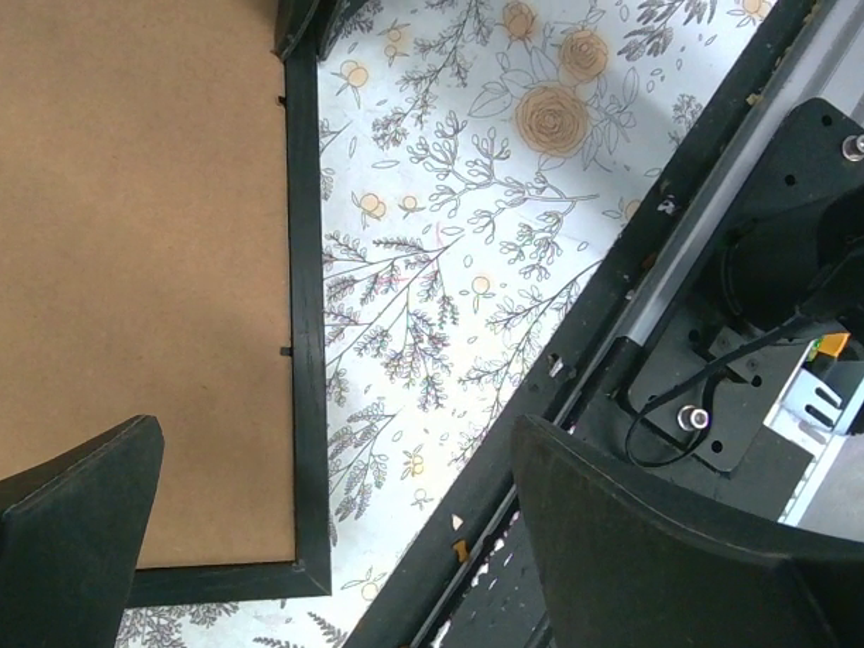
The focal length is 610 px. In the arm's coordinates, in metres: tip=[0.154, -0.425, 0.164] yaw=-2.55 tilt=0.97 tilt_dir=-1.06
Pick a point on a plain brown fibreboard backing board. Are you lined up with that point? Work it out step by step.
Plain brown fibreboard backing board: pixel (17, 268)
Where the gripper would land if lowered straight down: (309, 413)
Offset right in the image ≈ -0.136 m
Offset up in the image ≈ 0.067 m
Image right, in the arm's axes = (cos(yaw), sin(yaw)) = (cos(-2.55), sin(-2.55)) = (-0.830, -0.558)
Image up, in the arm's axes = (-sin(yaw), cos(yaw)) = (0.558, -0.830)
Move = offset right · image right + offset up · image up = -0.136 · (-0.830, -0.558) + 0.067 · (0.558, -0.830) = (0.150, 0.020) m
New position = tip + move = (0.154, -0.425) + (0.150, 0.020) = (0.304, -0.405) m
Distance to move = √(0.150² + 0.020²) = 0.151 m
Lined up (within 0.02 m)? 0.151 ≥ 0.02, so no
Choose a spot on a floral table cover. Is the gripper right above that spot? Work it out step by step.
Floral table cover: pixel (508, 109)
Where the gripper would land if lowered straight down: (309, 413)
Offset right in the image ≈ 0.103 m
Offset up in the image ≈ 0.157 m
Image right, in the arm's axes = (cos(yaw), sin(yaw)) = (cos(-2.55), sin(-2.55)) = (-0.830, -0.558)
Image up, in the arm's axes = (-sin(yaw), cos(yaw)) = (0.558, -0.830)
Move = offset right · image right + offset up · image up = 0.103 · (-0.830, -0.558) + 0.157 · (0.558, -0.830) = (0.002, -0.188) m
New position = tip + move = (0.154, -0.425) + (0.002, -0.188) = (0.156, -0.613) m
Distance to move = √(0.002² + (-0.188)²) = 0.188 m
Lined up (within 0.02 m)? 0.188 ≥ 0.02, so no
